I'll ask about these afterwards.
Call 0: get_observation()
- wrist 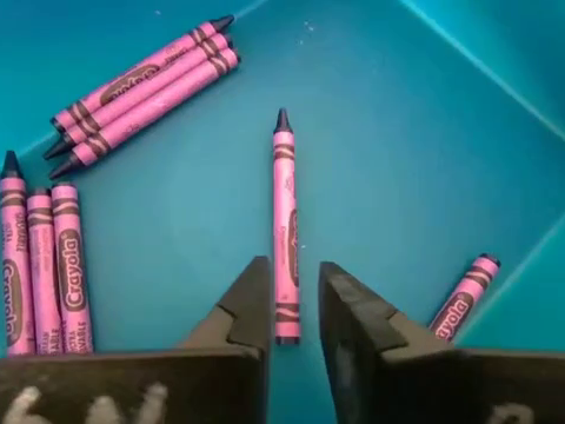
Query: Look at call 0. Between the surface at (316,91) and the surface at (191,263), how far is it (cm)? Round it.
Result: 9
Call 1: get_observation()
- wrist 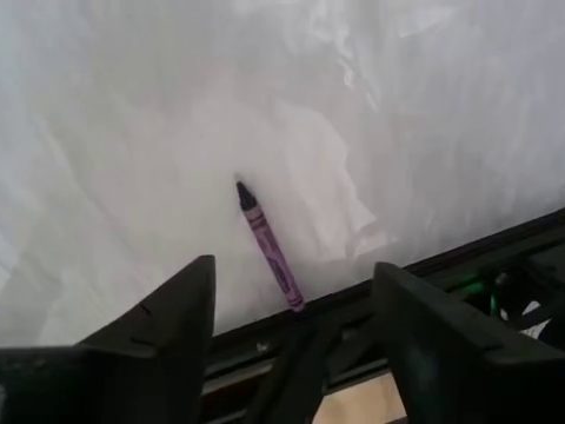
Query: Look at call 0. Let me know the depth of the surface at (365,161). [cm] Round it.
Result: 16
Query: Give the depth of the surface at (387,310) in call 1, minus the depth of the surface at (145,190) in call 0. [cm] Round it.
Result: -5
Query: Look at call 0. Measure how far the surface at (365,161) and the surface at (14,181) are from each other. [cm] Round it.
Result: 14
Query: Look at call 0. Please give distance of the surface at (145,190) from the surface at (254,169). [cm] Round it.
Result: 4
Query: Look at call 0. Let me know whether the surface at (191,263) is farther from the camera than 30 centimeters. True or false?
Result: False.
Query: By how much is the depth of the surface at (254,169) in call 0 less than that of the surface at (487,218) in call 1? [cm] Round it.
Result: 5
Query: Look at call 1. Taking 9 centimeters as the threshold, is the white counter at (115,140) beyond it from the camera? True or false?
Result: True.
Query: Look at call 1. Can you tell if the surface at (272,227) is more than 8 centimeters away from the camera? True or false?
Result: True.
